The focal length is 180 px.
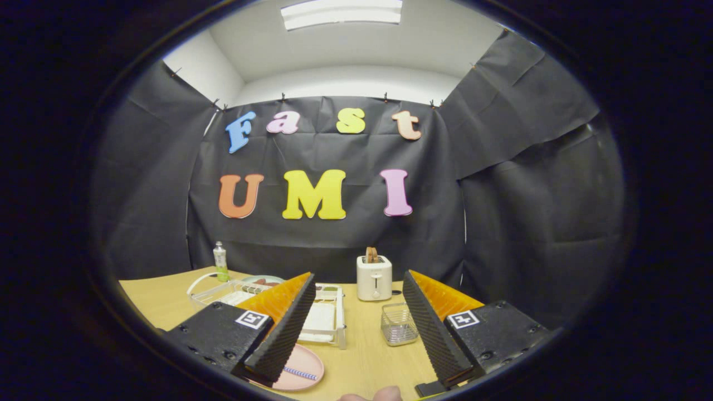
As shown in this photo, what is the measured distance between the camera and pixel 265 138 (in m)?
0.94

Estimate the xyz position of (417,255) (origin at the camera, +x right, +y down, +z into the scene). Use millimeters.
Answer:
(314, 327, 941)

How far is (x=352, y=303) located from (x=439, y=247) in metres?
0.63

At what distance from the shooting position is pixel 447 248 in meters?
0.94

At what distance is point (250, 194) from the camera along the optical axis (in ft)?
2.90

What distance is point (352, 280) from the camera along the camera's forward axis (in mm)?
872

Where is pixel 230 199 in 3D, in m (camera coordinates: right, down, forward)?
(-0.780, -0.038, 0.861)

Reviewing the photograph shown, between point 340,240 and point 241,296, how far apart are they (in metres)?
0.58

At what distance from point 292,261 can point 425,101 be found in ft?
5.32

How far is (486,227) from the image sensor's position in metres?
0.76

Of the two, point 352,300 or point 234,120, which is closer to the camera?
point 352,300

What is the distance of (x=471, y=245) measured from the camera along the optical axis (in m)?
0.87

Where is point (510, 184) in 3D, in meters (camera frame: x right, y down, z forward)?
(0.674, -0.110, 0.594)

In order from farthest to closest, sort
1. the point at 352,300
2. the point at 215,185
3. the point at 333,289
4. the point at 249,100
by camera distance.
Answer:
the point at 249,100
the point at 215,185
the point at 333,289
the point at 352,300

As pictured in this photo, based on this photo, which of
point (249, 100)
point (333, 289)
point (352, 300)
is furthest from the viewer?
point (249, 100)

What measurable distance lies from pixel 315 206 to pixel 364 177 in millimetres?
324

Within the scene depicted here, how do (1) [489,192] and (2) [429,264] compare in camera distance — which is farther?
(2) [429,264]

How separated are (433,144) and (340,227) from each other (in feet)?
2.75

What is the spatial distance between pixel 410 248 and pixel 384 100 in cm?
118.2

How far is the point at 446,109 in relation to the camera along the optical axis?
101.9cm

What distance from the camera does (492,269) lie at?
26.31 inches

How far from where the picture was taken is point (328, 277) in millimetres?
861

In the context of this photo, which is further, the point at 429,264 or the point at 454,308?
the point at 429,264
